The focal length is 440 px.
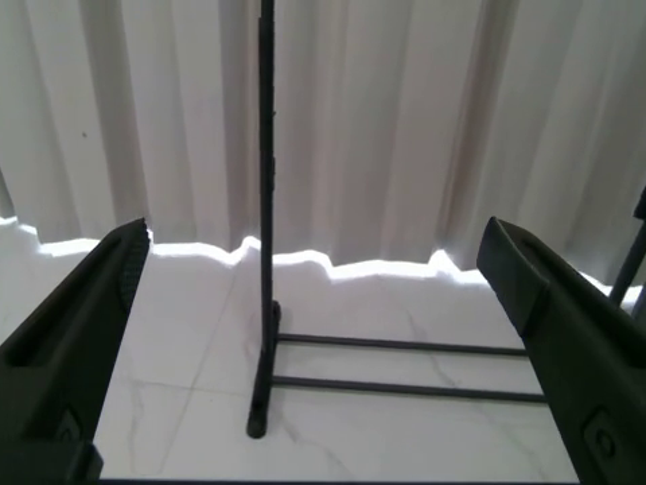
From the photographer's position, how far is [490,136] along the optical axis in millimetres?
1193

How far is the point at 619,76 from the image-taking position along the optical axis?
1.100 m

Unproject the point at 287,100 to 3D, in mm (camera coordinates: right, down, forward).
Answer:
(-99, -379, 1165)

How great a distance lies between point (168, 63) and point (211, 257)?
57.0 centimetres

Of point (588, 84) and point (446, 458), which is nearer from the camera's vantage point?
point (446, 458)

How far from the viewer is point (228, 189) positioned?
1271 millimetres

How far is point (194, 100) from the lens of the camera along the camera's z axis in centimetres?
113.6

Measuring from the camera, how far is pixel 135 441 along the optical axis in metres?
0.839

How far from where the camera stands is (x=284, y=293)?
1.261 meters

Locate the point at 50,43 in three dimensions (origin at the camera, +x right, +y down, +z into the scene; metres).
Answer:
(-0.704, -0.515, 1.058)

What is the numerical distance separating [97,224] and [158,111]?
45.7cm

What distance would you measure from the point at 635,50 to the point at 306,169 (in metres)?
0.821

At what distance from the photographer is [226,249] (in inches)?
53.94

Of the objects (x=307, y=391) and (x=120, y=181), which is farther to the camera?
(x=120, y=181)

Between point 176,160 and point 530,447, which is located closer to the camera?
point 530,447

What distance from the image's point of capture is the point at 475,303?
129.4 centimetres

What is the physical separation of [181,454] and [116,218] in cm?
80.3

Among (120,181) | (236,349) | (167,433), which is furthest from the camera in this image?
(120,181)

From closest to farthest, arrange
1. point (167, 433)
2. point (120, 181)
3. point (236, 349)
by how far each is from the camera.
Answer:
point (167, 433), point (236, 349), point (120, 181)

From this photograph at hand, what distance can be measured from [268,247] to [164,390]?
1.366 feet

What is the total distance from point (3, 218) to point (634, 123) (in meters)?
1.962

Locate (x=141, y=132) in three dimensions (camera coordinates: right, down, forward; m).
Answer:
(-0.514, -0.311, 1.193)

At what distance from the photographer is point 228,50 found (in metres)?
1.075
